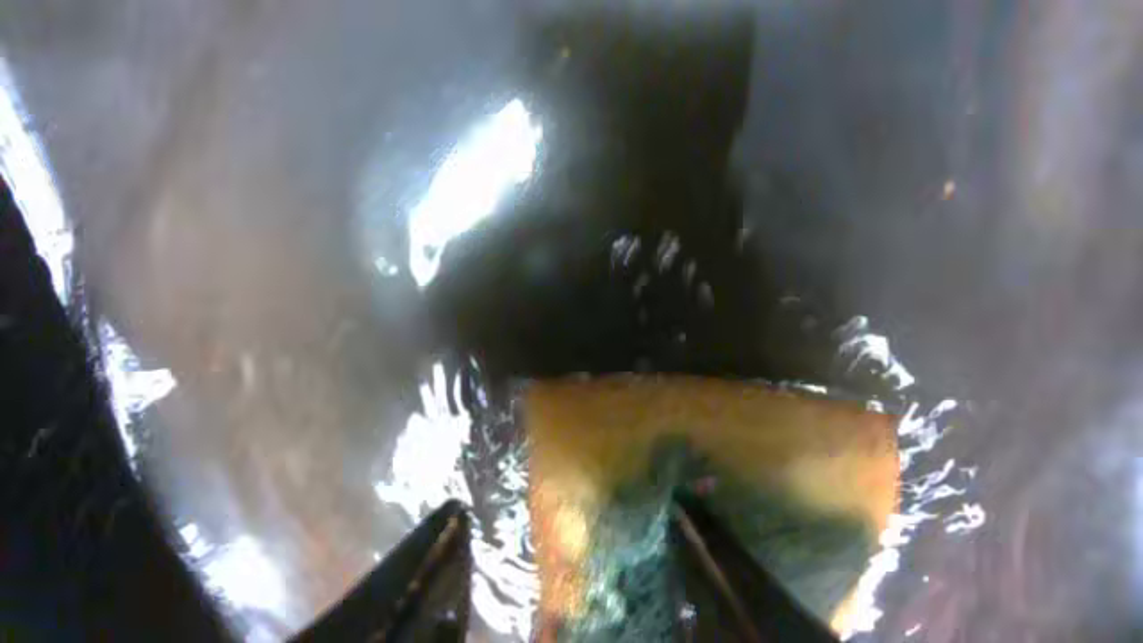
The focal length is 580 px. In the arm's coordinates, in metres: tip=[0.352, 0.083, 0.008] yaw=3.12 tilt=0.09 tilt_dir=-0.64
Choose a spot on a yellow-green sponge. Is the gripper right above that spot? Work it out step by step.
Yellow-green sponge: pixel (715, 474)
Spot straight below the gripper: (565, 532)
Error right in the image ≈ 0.021 m
Error up in the image ≈ 0.019 m
Image right, in the arm's axes = (cos(yaw), sin(yaw)) = (cos(3.12), sin(3.12)) = (-1.000, 0.022)
Image up, in the arm's axes = (-sin(yaw), cos(yaw)) = (-0.022, -1.000)
Move = error right × image right + error up × image up = 0.021 × (-1.000, 0.022) + 0.019 × (-0.022, -1.000) = (-0.021, -0.019) m
Target = tip + move = (0.352, 0.083) + (-0.021, -0.019) = (0.331, 0.064) m
Distance to move = √((-0.021)² + (-0.019)²) = 0.028 m
Lined up (within 0.02 m)? 0.028 ≥ 0.02, so no
